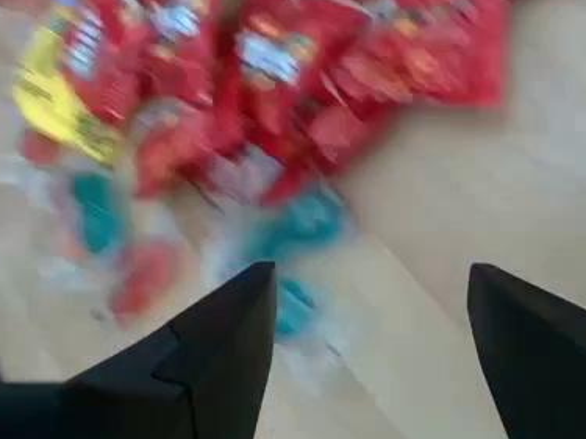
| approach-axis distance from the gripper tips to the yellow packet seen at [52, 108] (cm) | 17.9 |
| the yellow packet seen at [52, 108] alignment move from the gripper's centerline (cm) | left 16.2, up 0.1 |
